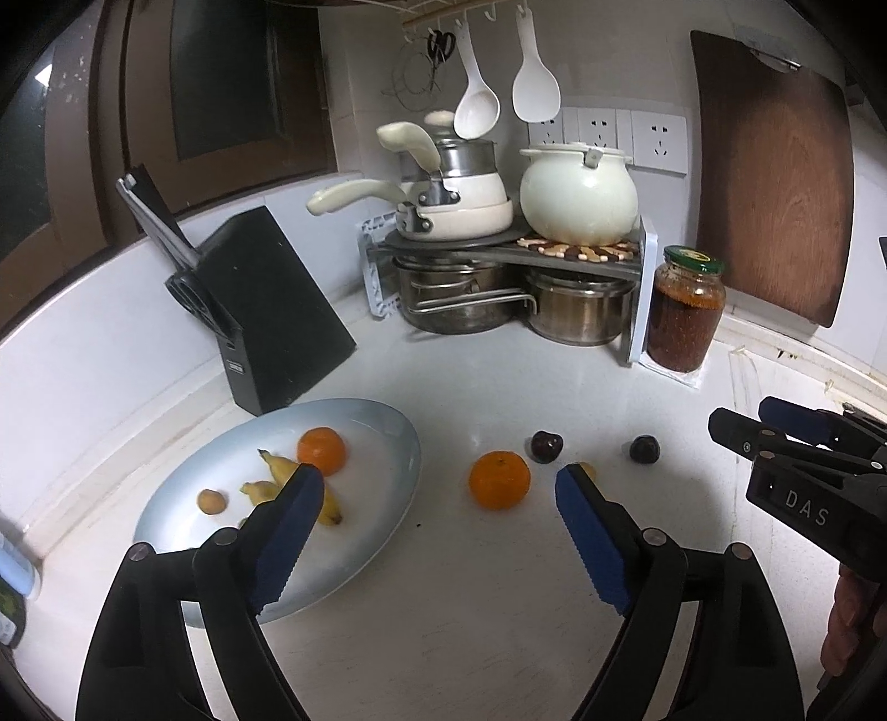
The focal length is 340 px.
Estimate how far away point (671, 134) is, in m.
0.304
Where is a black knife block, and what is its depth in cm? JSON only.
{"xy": [281, 339], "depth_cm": 35.9}
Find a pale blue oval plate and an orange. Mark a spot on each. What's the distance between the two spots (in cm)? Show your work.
Pale blue oval plate: at (374, 486), depth ≈ 27.8 cm
Orange: at (500, 474), depth ≈ 24.1 cm
Offset in the image plane ≈ 10.3 cm
Depth offset = 27.8 − 24.1 = 3.7 cm
Total distance = √(offset in the image plane² + depth offset²) = √(10.3² + 3.7²) = 10.9 cm
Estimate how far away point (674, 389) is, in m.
0.340
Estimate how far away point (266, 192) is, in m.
0.398
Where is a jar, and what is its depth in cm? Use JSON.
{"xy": [688, 301], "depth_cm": 30.4}
